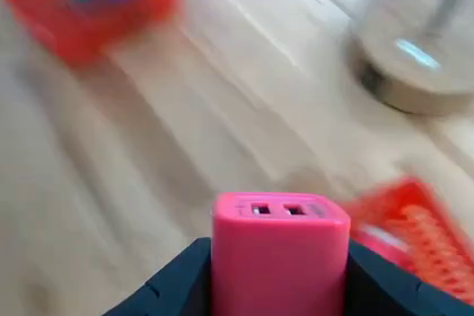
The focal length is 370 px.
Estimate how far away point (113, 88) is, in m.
0.345
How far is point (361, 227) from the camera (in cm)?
25.3
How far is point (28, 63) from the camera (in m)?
0.357
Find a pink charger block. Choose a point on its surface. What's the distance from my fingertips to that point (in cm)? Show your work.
Where the fingertips would meet: pixel (279, 250), depth ≈ 10.9 cm
Pink charger block: pixel (281, 238), depth ≈ 8.3 cm
Forward = object depth - fingertip depth = 8.3 - 10.9 = -2.6 cm
Right of the fingertips ≈ -0.2 cm
Down from the fingertips ≈ -0.7 cm
Total distance = √(forward² + right² + down²) = √((-2.6)² + (-0.2)² + (-0.7)²) = 2.7 cm
